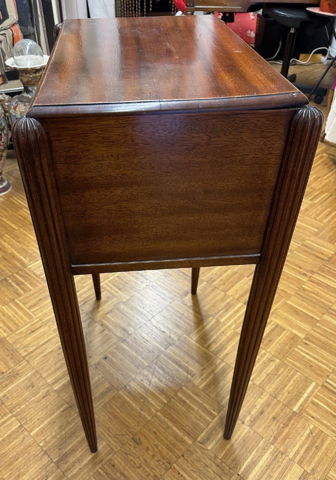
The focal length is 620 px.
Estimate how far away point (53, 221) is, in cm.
101.7
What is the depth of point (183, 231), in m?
1.064
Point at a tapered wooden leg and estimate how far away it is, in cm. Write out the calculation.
Location: (55, 259)
Endpoints: (24, 117), (96, 451)
Apparent span = sqrt((96 - 24)^2 + (451 - 117)^2) = 342 px
Physical span ≈ 57.4 cm
Depth = focal length * physical span / apparent span = 620 * 57.4 / 342 = 104.1 cm
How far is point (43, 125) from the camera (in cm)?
94.9
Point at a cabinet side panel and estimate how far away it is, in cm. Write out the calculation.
Location: (166, 184)
Endpoints: (60, 195), (277, 172)
Apparent span = sqrt((277 - 60)^2 + (195 - 172)^2) = 218 px
Physical span ≈ 35.7 cm
Depth = focal length * physical span / apparent span = 620 * 35.7 / 218 = 101.5 cm
